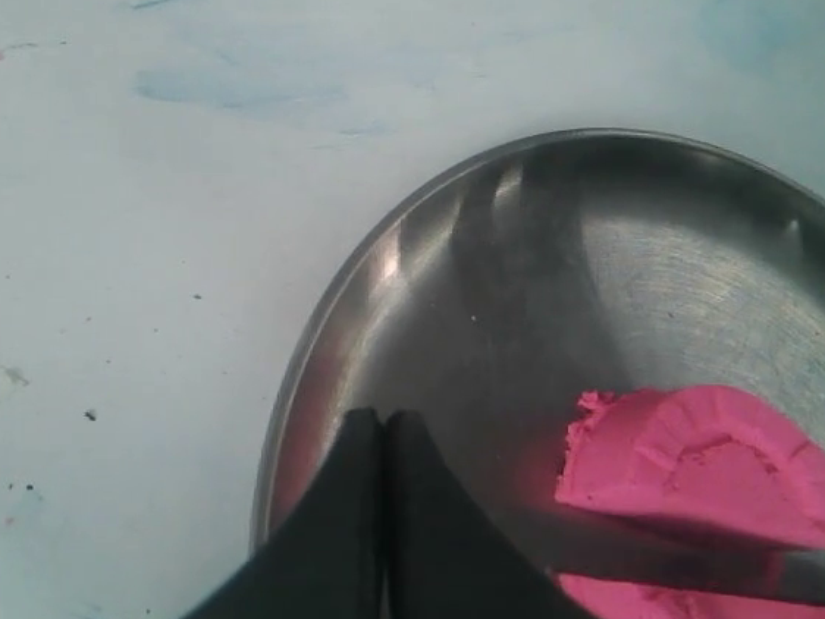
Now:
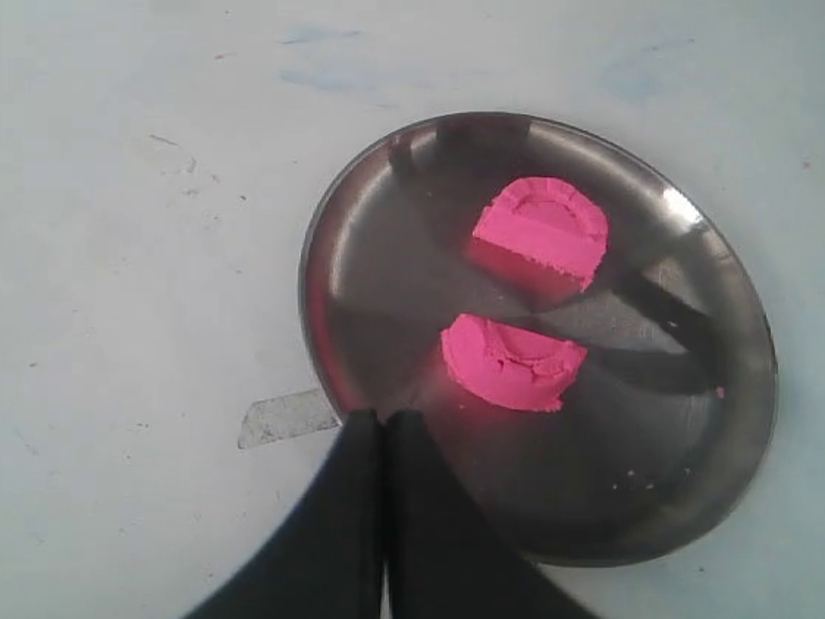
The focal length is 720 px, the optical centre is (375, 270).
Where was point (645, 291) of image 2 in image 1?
out of view
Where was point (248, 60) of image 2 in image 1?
[61, 58]
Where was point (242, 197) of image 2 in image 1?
[89, 415]
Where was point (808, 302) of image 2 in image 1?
out of view
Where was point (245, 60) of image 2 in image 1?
[54, 58]
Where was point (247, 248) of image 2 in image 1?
[115, 557]
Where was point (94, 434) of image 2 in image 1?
out of view
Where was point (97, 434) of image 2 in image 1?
out of view
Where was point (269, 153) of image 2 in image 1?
[136, 285]
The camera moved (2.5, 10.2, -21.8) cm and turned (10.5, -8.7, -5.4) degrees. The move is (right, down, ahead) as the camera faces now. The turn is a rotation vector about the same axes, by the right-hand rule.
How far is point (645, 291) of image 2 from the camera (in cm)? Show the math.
In image 1: out of view, so can't triangulate
Estimated depth: about 41.2 cm
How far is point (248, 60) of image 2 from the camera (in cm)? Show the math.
In image 1: (61, 58)
Lens distortion: small
With the camera's turn undone = (61, 58) rotated by (-10.5, 8.7, 5.4) degrees = (206, 181)
Disparity in y = 181 - 60 = 121 px
Pixels from centre = 181 - 270 = -89 px
Depth = (focal length * move down - pixels from centre * move ahead) / disparity = (720 * 10.2 - (-89) * (-21.8)) / 121 = (7344 - 1940.2) / 121 = 5403.8 / 121 = 44.7 cm
